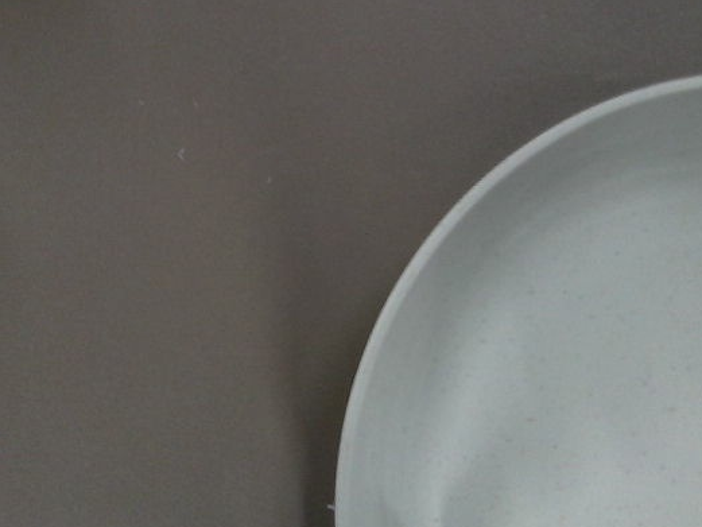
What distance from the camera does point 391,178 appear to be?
0.17 metres

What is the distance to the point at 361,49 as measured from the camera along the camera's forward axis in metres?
0.17

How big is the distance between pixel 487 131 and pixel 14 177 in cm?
12.4

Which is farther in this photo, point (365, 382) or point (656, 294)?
point (656, 294)

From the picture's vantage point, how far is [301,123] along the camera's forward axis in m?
0.16

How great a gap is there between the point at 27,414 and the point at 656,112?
0.17 meters

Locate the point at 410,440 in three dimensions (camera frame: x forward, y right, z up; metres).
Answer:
(0.158, 0.015, -0.044)

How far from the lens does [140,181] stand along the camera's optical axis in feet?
0.53

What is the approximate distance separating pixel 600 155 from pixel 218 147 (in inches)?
3.77

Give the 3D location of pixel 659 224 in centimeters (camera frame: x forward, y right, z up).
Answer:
(16.8, 8.1, 1.0)

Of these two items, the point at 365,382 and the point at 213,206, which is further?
the point at 213,206

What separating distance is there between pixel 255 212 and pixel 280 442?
0.06 metres

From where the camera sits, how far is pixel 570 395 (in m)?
0.17

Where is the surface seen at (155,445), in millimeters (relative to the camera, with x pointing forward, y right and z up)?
(160, -50, -47)

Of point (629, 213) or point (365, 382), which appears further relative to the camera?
point (629, 213)

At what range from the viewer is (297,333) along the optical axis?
0.537 feet

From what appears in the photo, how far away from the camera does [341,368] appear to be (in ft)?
0.54

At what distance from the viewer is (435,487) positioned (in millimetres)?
161

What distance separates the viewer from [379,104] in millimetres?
166

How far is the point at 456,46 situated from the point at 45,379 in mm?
138

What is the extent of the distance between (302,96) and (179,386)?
8.2 cm
